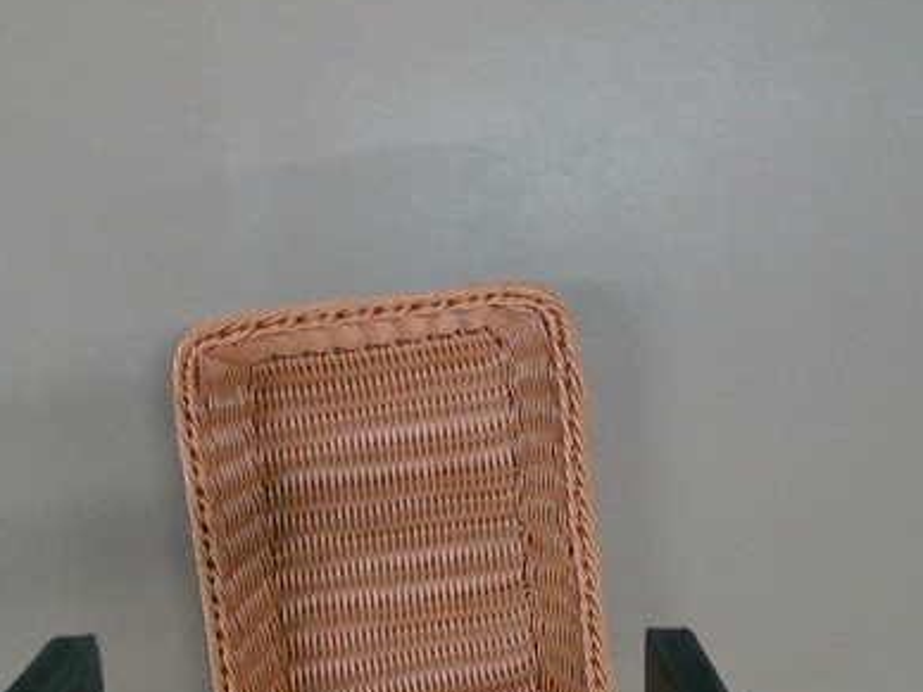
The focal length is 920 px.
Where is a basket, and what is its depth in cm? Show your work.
Location: (386, 469)
Edge pixels: (202, 592), (596, 540)
Size in pixels = sqrt((596 - 202)^2 + (592 - 540)^2) = 397 px
Actual size ≈ 24.2 cm
Depth = focal length * actual size / size in pixels = 920 * 24.2 / 397 = 56.1 cm
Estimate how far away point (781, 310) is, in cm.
61.9
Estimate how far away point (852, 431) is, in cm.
62.6
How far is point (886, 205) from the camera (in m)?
0.61
